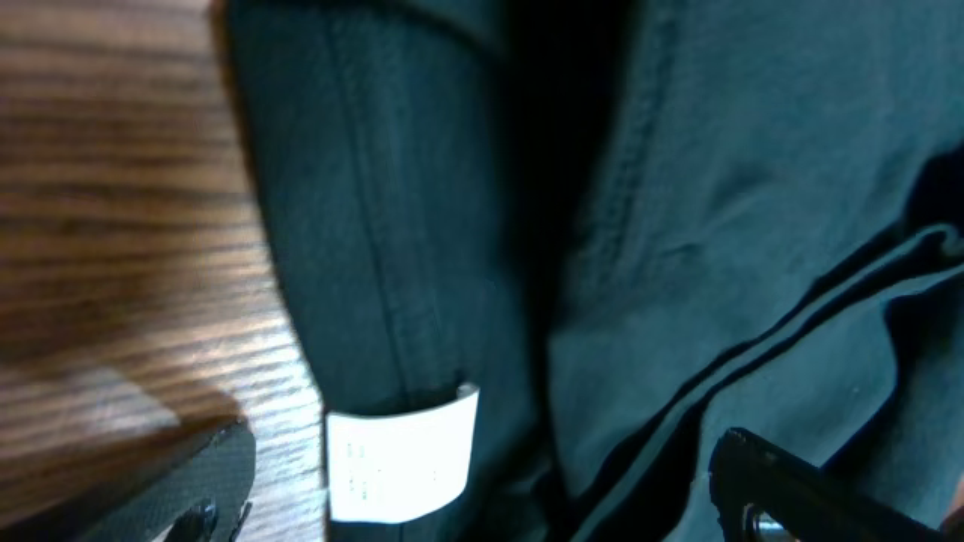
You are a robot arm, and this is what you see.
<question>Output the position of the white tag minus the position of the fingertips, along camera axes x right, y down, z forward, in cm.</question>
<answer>[-1.7, 0.6, 1.1]</answer>
